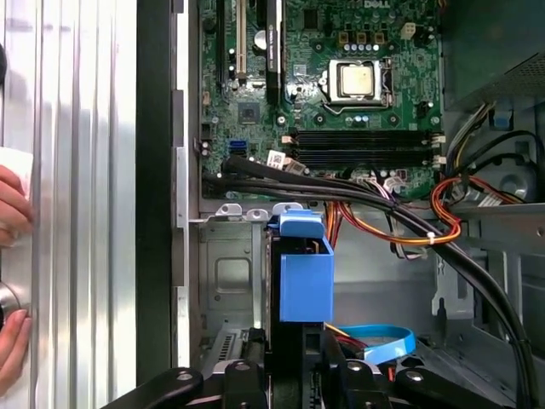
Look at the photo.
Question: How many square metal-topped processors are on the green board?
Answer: There is one processor on the board.

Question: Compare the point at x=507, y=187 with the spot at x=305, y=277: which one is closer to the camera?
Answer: the spot at x=305, y=277

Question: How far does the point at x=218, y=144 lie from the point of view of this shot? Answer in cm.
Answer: 33.5 cm

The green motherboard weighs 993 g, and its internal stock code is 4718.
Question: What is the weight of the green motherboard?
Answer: 993 g.

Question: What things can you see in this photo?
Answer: I can see an open computer case with a green motherboard, a processor, memory slots, black and orange cables, a blue plastic part, a blue cable, a black gripper, a ridged metal panel and someone's fingers.

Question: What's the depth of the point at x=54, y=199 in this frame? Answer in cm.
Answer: 34.8 cm

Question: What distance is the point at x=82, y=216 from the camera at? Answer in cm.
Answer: 34.9 cm

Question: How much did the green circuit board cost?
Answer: Can't tell from the photo.

